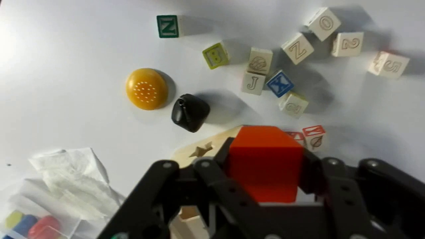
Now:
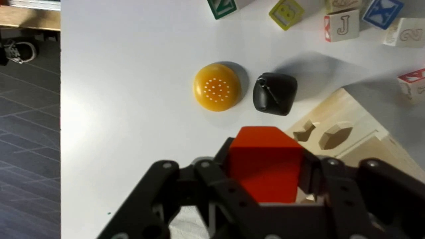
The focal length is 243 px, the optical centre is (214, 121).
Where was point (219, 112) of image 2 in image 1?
[143, 110]
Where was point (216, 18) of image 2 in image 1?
[160, 36]
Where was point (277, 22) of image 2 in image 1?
[207, 61]
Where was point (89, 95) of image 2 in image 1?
[21, 49]
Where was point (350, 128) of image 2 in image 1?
hidden
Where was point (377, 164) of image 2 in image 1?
on the gripper
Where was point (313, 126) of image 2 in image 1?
[211, 148]
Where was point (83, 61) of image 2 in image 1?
[25, 16]
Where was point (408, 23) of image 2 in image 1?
[293, 99]
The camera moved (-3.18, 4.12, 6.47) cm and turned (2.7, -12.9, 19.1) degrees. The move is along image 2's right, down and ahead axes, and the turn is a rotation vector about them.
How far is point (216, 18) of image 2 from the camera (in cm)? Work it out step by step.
Same point in image 1: (160, 36)
Lens distortion: small
With the camera's turn undone = (160, 36) rotated by (-2.7, 12.9, -19.1) degrees = (193, 64)
Shift in y = 64 - 18 = 46 px
Pixels from centre = 64 - 121 = -57 px
Depth = (focal length · move down - pixels from centre · move ahead) / shift = (243 · 4.12 - (-57) · 6.47) / 46 = (1001.16 - (-368.79)) / 46 = 1369.95 / 46 = 29.8 cm
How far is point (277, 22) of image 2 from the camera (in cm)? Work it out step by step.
Same point in image 1: (207, 61)
Lens distortion: small
With the camera's turn undone = (207, 61) rotated by (-2.7, 12.9, -19.1) degrees = (244, 69)
Shift in y = 69 - 22 = 47 px
Pixels from centre = 69 - 121 = -52 px
Depth = (focal length · move down - pixels from centre · move ahead) / shift = (243 · 4.12 - (-52) · 6.47) / 47 = (1001.16 - (-336.44)) / 47 = 1337.6 / 47 = 28.5 cm
